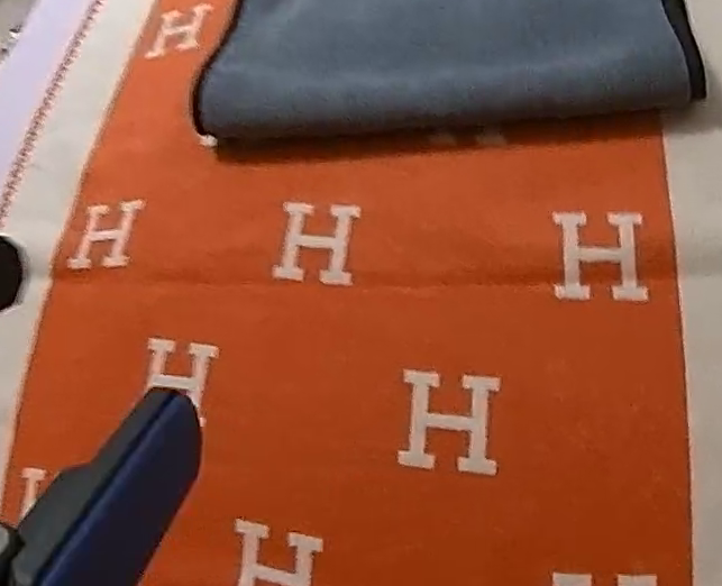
From the camera's viewpoint, is pixel 234,9 closer in than pixel 399,394? Return a boolean.
False
From this vantage point, how far off is pixel 544,308?
I'd estimate 32.4 centimetres.
I need to know which is nearer the camera, pixel 175,493 or pixel 160,198.
Should be pixel 175,493.
distance camera pixel 234,211
The depth is 40.4 centimetres.
Camera-to-pixel 361,202 range?
Around 37.9 centimetres.
Can you measure pixel 234,9 to pixel 234,211?
~16.2 centimetres
